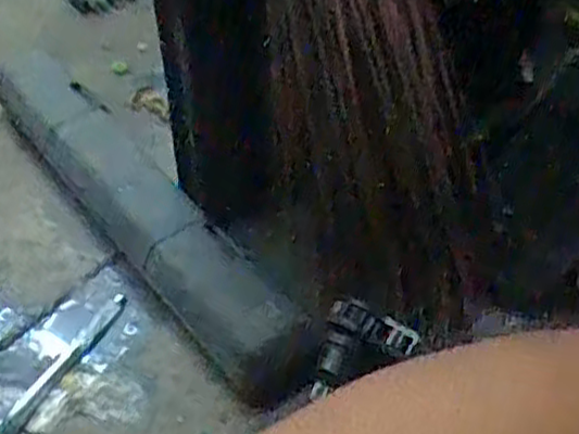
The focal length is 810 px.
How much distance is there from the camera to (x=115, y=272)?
717mm

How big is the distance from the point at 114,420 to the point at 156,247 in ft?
0.497

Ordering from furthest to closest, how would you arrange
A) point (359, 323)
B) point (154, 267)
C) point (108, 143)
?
point (108, 143)
point (154, 267)
point (359, 323)

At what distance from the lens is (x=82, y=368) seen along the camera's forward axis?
2.189 feet

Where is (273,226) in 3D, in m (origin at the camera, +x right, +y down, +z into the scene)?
(-0.013, 0.007, 0.644)

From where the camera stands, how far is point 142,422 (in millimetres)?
637

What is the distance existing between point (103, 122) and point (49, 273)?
6.17 inches

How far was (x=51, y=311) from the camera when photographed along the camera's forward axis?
0.707 metres

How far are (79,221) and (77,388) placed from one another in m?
0.174

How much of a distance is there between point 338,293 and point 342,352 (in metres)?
0.048

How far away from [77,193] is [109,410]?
231 mm

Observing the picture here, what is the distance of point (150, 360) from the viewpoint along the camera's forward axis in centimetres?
66.1

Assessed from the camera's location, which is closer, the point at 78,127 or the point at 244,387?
the point at 244,387

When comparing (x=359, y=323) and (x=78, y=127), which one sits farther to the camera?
(x=78, y=127)

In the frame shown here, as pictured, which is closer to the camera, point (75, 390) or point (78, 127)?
point (75, 390)

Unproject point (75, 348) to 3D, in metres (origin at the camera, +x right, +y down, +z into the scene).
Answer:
(-0.181, 0.112, 0.679)

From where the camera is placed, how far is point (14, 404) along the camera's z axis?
646 millimetres

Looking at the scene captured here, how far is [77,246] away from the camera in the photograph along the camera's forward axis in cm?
74.6

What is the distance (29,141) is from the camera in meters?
0.812

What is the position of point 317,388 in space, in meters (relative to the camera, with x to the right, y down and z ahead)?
(0.022, 0.136, 0.642)

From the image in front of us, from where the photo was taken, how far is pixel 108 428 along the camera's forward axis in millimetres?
632

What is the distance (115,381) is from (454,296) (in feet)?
0.916

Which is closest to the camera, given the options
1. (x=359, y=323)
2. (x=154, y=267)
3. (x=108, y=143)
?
(x=359, y=323)
